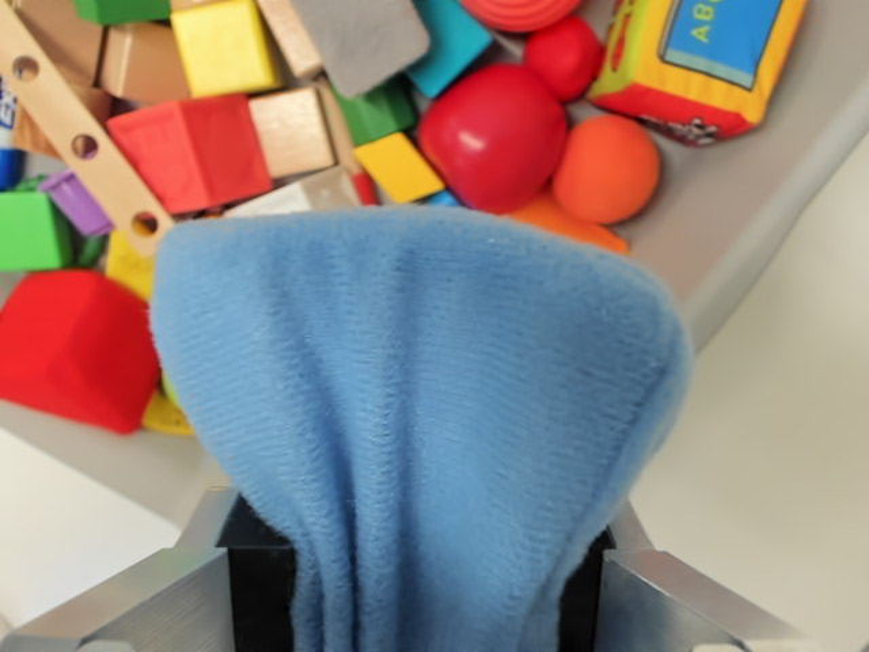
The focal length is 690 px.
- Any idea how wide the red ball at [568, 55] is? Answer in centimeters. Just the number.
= 3.5
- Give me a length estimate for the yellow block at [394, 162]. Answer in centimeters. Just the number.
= 4.2
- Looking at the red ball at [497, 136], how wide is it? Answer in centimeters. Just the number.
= 7.4
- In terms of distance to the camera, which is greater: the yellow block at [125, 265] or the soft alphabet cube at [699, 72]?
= yellow block
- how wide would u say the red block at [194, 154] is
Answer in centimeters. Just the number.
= 6.8
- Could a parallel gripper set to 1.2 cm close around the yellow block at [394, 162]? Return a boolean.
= false
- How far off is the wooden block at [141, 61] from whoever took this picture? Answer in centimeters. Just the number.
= 39.0
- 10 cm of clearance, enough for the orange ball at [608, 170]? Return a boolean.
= true
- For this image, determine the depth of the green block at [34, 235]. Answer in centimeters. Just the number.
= 40.8
